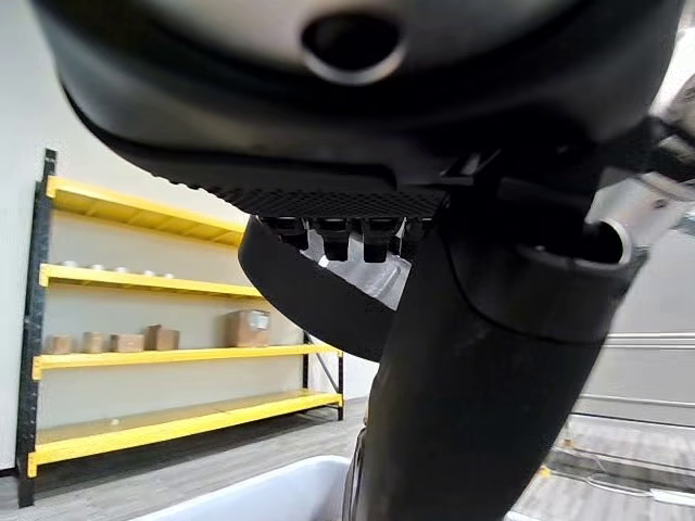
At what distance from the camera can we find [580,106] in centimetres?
5.0

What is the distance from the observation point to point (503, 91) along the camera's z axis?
0.161 feet

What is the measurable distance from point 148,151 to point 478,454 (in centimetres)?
9.0

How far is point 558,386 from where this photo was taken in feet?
0.222

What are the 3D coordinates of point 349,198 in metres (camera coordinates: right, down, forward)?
(-0.003, -0.017, 0.072)

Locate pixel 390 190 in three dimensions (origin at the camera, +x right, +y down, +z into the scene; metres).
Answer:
(0.006, -0.017, 0.065)

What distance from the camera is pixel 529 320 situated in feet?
0.201

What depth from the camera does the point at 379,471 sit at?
8.8cm

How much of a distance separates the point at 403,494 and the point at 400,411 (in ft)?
0.083

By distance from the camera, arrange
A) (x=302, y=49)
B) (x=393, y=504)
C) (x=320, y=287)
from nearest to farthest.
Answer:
(x=302, y=49), (x=393, y=504), (x=320, y=287)

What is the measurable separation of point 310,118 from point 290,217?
3.9cm

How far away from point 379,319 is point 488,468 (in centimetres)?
9.5

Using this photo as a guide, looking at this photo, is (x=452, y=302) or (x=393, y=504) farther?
(x=393, y=504)

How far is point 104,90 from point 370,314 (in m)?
0.133

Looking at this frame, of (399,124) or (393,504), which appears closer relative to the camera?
(399,124)

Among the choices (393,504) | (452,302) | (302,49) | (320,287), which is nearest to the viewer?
(302,49)

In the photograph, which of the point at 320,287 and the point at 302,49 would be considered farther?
the point at 320,287

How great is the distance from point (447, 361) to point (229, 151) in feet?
0.195

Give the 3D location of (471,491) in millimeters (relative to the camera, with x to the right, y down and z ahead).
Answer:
(27, 52, 79)

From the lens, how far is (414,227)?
105 millimetres

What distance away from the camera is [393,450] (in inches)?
3.26

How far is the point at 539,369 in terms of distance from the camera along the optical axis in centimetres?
6.5

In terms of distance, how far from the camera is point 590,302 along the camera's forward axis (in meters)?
0.061
